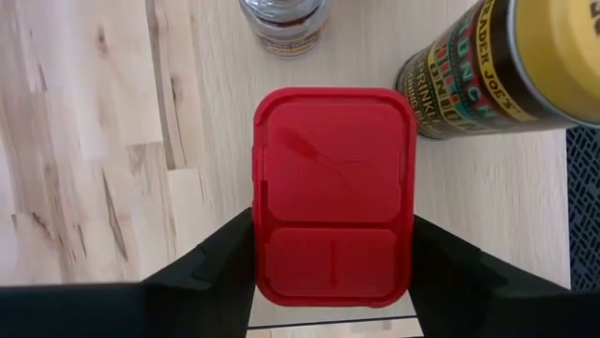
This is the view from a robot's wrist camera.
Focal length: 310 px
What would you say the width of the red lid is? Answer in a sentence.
From the image, the width of the red lid is estimated at 4.6 cm.
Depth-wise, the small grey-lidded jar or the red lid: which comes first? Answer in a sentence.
When the small grey-lidded jar and the red lid are compared by distance to the camera, the closer is the red lid.
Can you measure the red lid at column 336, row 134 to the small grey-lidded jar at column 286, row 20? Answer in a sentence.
The distance of the red lid at column 336, row 134 from the small grey-lidded jar at column 286, row 20 is about 6.5 cm.
